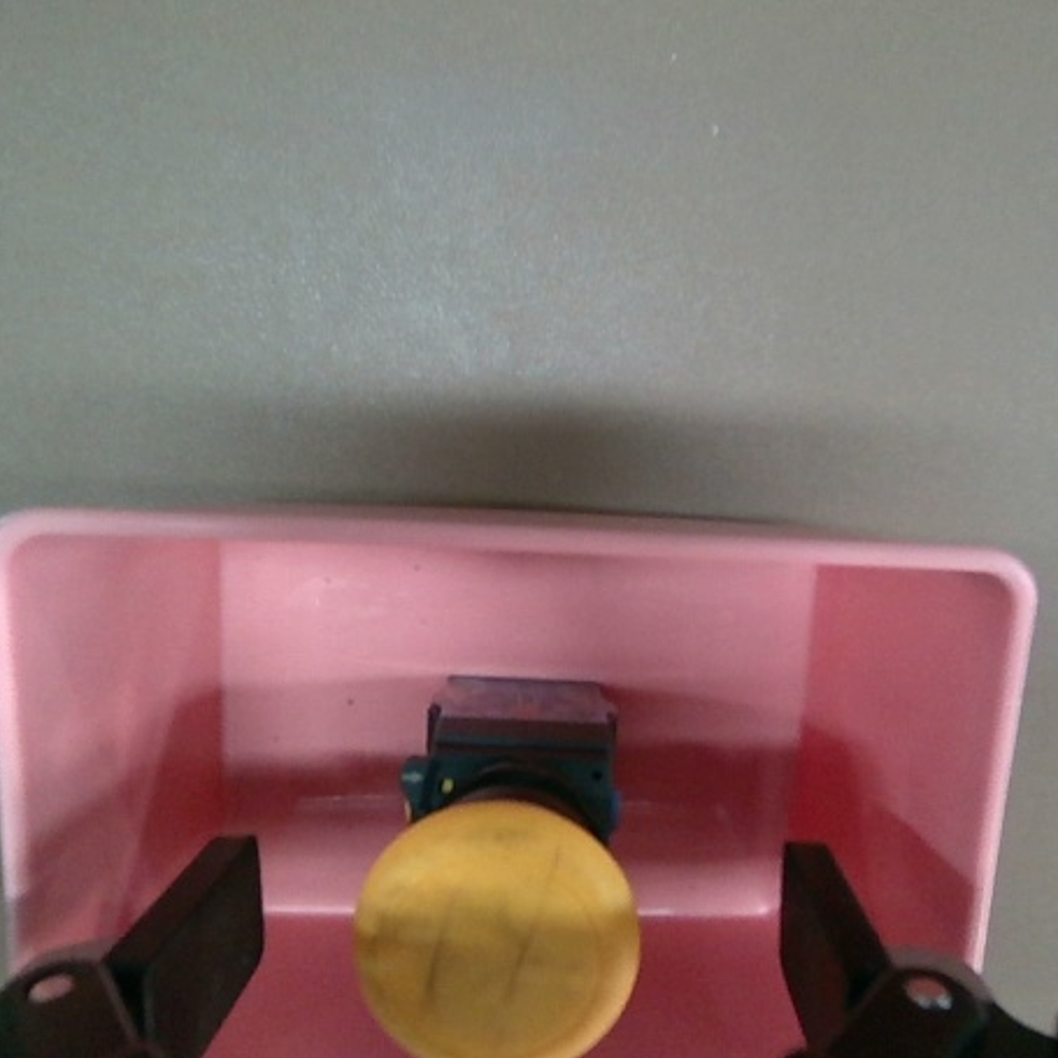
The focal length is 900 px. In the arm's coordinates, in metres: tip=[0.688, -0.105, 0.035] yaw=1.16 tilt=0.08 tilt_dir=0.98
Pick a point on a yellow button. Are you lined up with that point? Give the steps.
Yellow button: at (498, 947)
Spot straight below the gripper: (530, 865)
Error right in the picture ≈ -0.005 m
Error up in the picture ≈ 0.013 m (as if seen from straight overhead; perspective puts the point's pixel below the landing spot)
Picture right, in the arm's axes = (cos(yaw), sin(yaw)) = (cos(1.16), sin(1.16)) = (0.399, 0.917)
Picture up, in the arm's axes = (-sin(yaw), cos(yaw)) = (-0.917, 0.399)
Move = error right × picture right + error up × picture up = -0.005 × (0.399, 0.917) + 0.013 × (-0.917, 0.399) = (-0.014, 0.001) m
Target = tip + move = (0.688, -0.105) + (-0.014, 0.001) = (0.674, -0.104) m
Distance to move = √((-0.014)² + 0.001²) = 0.014 m
Lined up (within 0.02 m)? 0.014 < 0.02, so yes
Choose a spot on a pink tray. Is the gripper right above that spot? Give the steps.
Pink tray: at (515, 570)
Spot straight below the gripper: (530, 865)
Error right in the picture ≈ -0.001 m
Error up in the picture ≈ 0.050 m
Picture right, in the arm's axes = (cos(yaw), sin(yaw)) = (cos(1.16), sin(1.16)) = (0.399, 0.917)
Picture up, in the arm's axes = (-sin(yaw), cos(yaw)) = (-0.917, 0.399)
Move = error right × picture right + error up × picture up = -0.001 × (0.399, 0.917) + 0.050 × (-0.917, 0.399) = (-0.046, 0.019) m
Target = tip + move = (0.688, -0.105) + (-0.046, 0.019) = (0.642, -0.086) m
Distance to move = √((-0.046)² + 0.019²) = 0.050 m
Lined up (within 0.02 m)? 0.050 ≥ 0.02, so no
